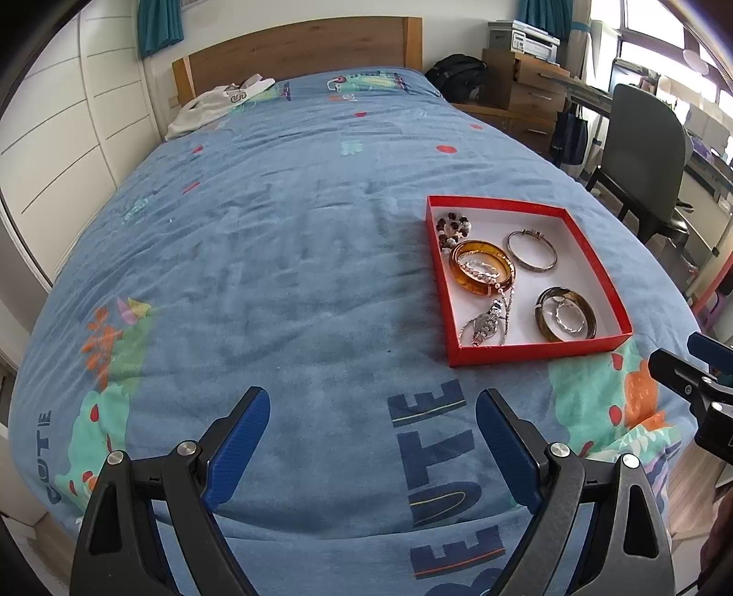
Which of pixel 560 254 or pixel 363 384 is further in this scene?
pixel 560 254

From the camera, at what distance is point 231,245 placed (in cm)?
33.2

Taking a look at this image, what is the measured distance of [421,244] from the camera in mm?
307

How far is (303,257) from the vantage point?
306 millimetres

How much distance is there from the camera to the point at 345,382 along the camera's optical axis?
0.222 m

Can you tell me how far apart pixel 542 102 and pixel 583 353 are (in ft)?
6.166

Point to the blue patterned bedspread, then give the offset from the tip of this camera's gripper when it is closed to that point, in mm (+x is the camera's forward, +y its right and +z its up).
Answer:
(274, 274), offset (165, -107, 76)

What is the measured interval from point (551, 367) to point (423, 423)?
0.129 meters

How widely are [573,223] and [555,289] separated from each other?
11.9 cm

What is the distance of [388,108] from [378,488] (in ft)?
3.301

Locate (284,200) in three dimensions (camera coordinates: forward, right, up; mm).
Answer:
(383, -131, 167)

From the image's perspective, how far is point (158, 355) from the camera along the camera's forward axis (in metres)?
0.239

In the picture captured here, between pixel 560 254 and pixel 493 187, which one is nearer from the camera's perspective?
pixel 560 254

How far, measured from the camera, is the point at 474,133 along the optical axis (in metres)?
0.618

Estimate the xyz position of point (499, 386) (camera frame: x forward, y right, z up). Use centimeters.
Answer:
(21.2, 10.5, -6.1)

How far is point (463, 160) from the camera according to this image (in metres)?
0.472

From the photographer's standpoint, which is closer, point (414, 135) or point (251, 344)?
point (251, 344)

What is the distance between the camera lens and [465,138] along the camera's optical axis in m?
0.581
